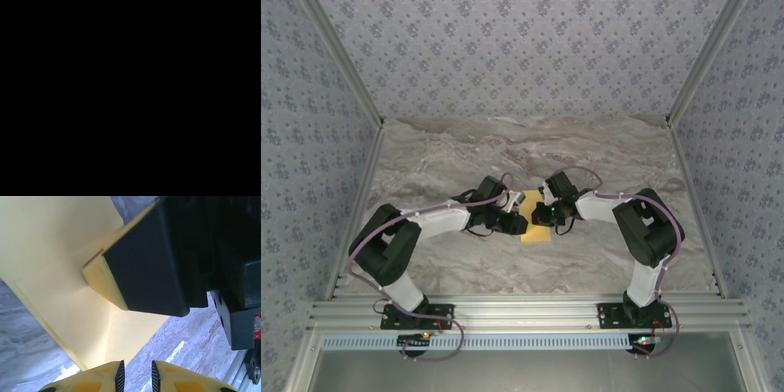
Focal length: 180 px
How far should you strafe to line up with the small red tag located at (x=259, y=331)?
Right: 52 mm
